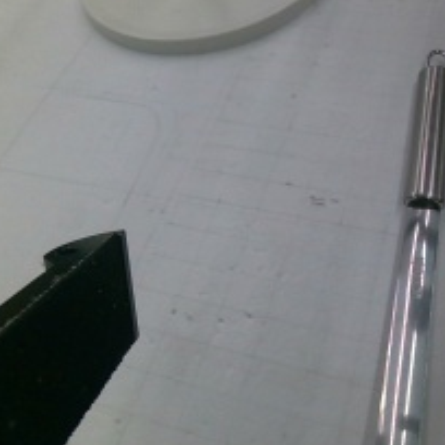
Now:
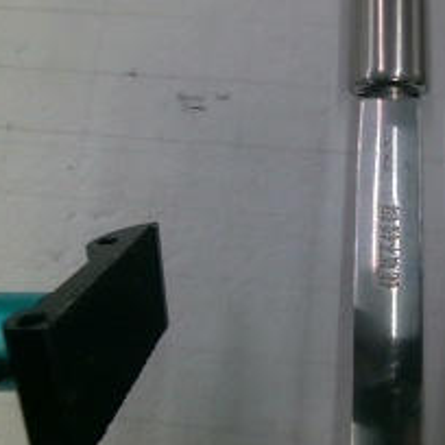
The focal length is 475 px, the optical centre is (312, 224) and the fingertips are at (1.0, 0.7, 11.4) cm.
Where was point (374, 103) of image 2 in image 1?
[415, 211]
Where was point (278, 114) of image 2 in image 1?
[363, 212]
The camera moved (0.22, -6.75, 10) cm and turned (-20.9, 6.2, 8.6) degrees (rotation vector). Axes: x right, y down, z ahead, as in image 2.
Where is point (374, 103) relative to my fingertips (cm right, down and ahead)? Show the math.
Same point in image 1: (415, 211)
Lens distortion: small
With the camera's turn undone = (415, 211) rotated by (20.9, -6.2, -8.6) degrees = (351, 17)
Parallax in y = 17 - 103 = -86 px
Pixels from centre = 17 - 224 = -207 px
Depth = (focal length * move down - pixels from centre * move ahead) / parallax = (475 * (-6.75) - (-207) * 10) / (-86) = (-3206.25 - (-2070)) / (-86) = -1136.25 / (-86) = 13.2 cm
Right of the camera = (x - centre x) * depth / focal length = (374 - 312) * 13.2 / 475 = 1.7 cm
Down from the camera = (y - centre y) * depth / focal length = (103 - 224) * 13.2 / 475 = -3.4 cm
Offset = (right, down, depth) - fingertips = (1.7, -3.4, 13.2) - (1.0, 0.7, 11.4) = (0.7, -4.1, 1.8) cm
Between the fingers? no
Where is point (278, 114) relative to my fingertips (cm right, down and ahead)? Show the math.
Same point in image 1: (363, 212)
Lens distortion: small
With the camera's turn undone = (363, 212) rotated by (20.9, -6.2, -8.6) degrees = (297, 25)
Parallax in y = 25 - 114 = -89 px
Pixels from centre = 25 - 224 = -199 px
Depth = (focal length * move down - pixels from centre * move ahead) / parallax = (475 * (-6.75) - (-199) * 10) / (-89) = (-3206.25 - (-1990)) / (-89) = -1216.25 / (-89) = 13.7 cm
Right of the camera = (x - centre x) * depth / focal length = (278 - 312) * 13.7 / 475 = -1.0 cm
Down from the camera = (y - centre y) * depth / focal length = (114 - 224) * 13.7 / 475 = -3.2 cm
Offset = (right, down, depth) - fingertips = (-1.0, -3.2, 13.7) - (1.0, 0.7, 11.4) = (-2.0, -3.9, 2.3) cm
Between the fingers? no
